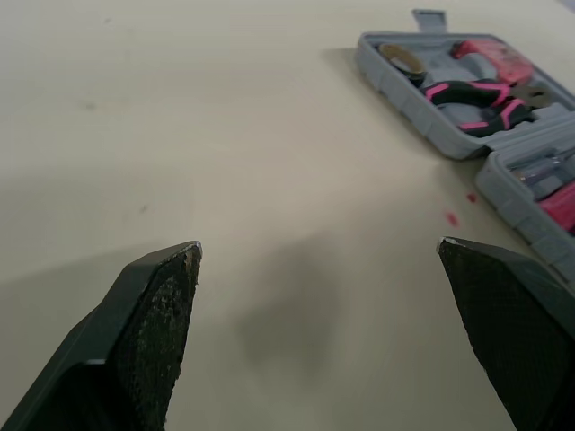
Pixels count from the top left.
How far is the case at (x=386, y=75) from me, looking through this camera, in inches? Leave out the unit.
9.4
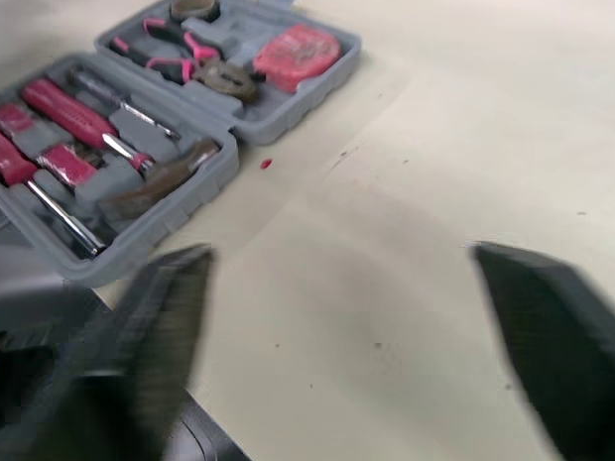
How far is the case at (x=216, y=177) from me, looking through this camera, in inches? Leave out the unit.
9.1
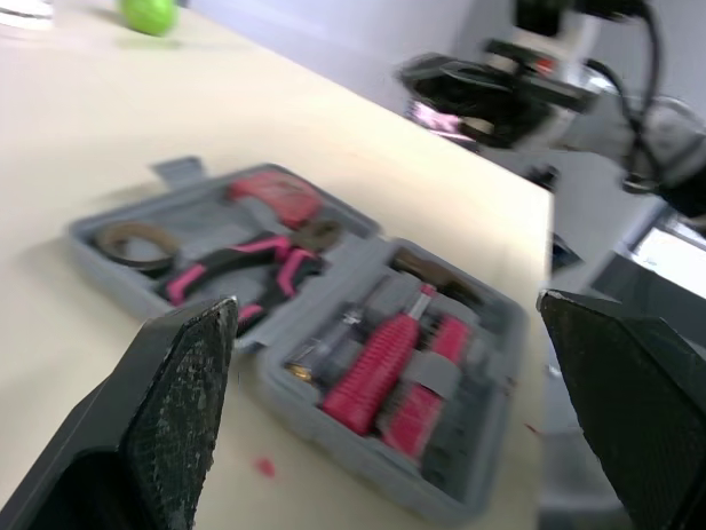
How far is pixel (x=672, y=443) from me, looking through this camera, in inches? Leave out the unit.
2.5
